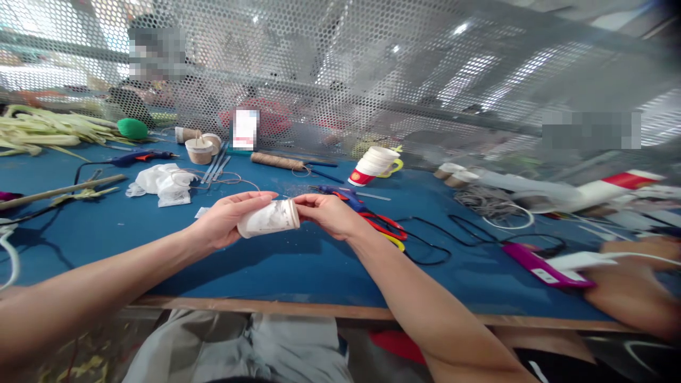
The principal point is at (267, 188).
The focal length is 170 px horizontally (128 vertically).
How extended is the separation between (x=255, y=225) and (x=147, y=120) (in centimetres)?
63.0

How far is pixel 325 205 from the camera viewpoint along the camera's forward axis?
243 millimetres

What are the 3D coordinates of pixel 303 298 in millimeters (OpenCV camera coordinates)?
(49, 197, 228)

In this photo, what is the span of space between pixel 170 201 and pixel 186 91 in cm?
43.8

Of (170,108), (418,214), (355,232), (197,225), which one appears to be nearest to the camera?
(197,225)

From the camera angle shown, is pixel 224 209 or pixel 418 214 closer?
pixel 224 209

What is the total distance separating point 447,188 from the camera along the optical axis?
0.597 meters

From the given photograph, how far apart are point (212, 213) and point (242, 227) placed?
1.76 inches

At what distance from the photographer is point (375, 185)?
54.2 centimetres

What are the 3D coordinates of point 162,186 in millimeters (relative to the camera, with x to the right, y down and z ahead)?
(-205, -5, 331)

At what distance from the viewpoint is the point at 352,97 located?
2.126m

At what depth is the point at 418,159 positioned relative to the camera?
0.767m

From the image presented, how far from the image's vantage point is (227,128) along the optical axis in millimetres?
584

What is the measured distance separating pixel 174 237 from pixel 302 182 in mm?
358

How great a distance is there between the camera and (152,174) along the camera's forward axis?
1.166 ft

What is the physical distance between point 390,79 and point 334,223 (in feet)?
9.538

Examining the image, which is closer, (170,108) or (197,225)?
(197,225)

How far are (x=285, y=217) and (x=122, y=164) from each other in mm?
433

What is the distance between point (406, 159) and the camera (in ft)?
2.500

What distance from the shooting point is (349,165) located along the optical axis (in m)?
0.629

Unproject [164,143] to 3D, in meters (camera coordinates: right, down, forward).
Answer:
(-0.339, -0.200, 0.561)

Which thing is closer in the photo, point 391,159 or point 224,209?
point 224,209

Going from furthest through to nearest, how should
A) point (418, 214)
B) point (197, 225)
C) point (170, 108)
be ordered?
point (170, 108) → point (418, 214) → point (197, 225)
